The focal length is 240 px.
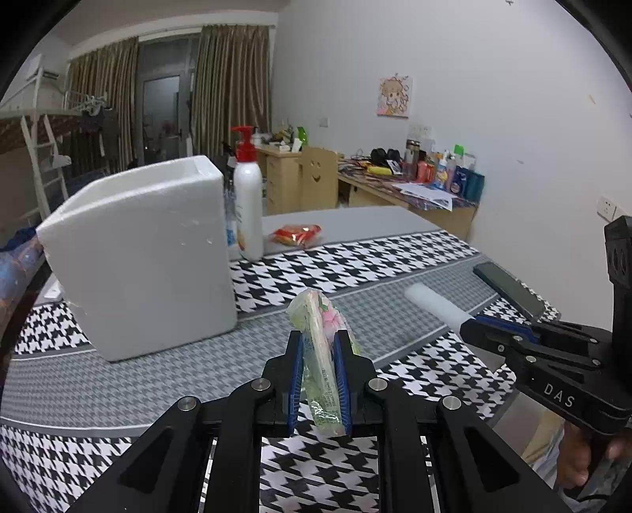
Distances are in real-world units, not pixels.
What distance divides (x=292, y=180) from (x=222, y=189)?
68.07 inches

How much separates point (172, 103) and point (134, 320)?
393.7 cm

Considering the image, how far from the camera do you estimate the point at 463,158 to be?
979mm

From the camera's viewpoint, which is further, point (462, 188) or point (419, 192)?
point (462, 188)

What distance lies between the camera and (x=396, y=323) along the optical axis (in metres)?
0.275

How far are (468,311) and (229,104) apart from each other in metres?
3.834

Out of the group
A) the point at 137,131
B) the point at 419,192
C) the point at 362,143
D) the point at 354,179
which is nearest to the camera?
the point at 419,192

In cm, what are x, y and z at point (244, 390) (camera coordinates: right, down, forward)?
(-2.5, 4.0, 7.5)

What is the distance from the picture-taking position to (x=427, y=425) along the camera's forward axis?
0.064 metres

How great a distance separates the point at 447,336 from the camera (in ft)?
0.852

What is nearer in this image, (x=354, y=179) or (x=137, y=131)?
(x=354, y=179)

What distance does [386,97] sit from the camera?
4.179 feet

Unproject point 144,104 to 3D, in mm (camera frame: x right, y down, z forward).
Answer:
(-2526, -2487, 2195)

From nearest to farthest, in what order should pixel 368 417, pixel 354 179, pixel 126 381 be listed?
1. pixel 368 417
2. pixel 126 381
3. pixel 354 179

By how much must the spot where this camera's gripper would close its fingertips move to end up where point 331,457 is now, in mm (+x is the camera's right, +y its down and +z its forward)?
(11, 104, 15)

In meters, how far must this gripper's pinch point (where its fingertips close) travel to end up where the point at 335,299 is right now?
0.177

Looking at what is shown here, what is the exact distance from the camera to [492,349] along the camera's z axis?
0.419 ft

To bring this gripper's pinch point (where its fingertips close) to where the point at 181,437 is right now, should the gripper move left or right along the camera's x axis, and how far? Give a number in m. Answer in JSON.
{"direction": "left", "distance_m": 0.039}

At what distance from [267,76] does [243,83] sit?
37.7 cm

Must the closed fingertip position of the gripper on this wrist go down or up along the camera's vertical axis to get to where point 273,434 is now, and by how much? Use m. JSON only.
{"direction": "down", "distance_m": 0.018}

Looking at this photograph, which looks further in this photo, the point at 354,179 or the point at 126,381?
the point at 354,179

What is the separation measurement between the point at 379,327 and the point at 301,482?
0.610ft

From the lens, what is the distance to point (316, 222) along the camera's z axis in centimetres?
50.9

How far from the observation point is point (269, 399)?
7.5cm

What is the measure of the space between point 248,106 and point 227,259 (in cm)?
380.6

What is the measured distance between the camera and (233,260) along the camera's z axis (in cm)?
36.3

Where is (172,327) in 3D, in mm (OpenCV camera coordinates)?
(-141, 51, 202)
